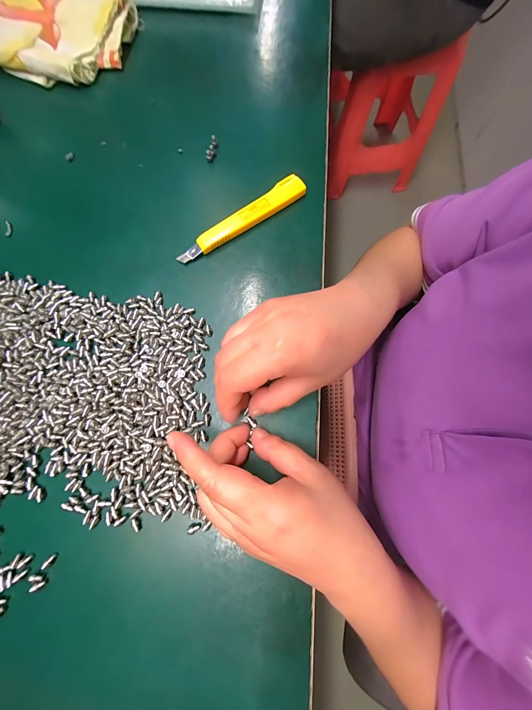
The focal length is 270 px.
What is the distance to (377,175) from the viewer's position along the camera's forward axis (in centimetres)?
103.2

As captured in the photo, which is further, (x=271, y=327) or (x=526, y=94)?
(x=526, y=94)

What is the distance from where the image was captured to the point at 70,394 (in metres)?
0.22

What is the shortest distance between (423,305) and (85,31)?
1.508 feet

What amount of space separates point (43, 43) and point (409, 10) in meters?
0.82

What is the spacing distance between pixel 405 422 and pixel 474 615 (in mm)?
120

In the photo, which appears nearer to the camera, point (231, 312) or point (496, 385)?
point (496, 385)

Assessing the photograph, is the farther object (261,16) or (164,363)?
(261,16)

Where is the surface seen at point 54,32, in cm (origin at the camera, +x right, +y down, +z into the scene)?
(-22.8, -34.6, 28.8)

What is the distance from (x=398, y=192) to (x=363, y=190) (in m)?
0.16

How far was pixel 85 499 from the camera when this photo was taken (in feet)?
0.69

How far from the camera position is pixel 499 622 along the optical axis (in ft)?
0.50

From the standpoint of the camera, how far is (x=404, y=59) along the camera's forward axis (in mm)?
718

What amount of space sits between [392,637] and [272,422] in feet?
0.53

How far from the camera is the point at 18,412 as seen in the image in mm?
220

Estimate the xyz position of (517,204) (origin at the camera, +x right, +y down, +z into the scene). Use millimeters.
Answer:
(182, -108, 194)

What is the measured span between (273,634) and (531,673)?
0.479ft

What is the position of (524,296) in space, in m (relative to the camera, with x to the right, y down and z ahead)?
(0.166, -0.038, 0.172)

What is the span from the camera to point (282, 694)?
186mm

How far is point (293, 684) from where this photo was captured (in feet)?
0.61

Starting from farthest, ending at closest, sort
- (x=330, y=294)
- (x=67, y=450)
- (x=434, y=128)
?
(x=434, y=128) → (x=67, y=450) → (x=330, y=294)

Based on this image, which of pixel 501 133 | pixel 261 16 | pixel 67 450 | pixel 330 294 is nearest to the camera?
pixel 330 294

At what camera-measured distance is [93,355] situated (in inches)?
9.20
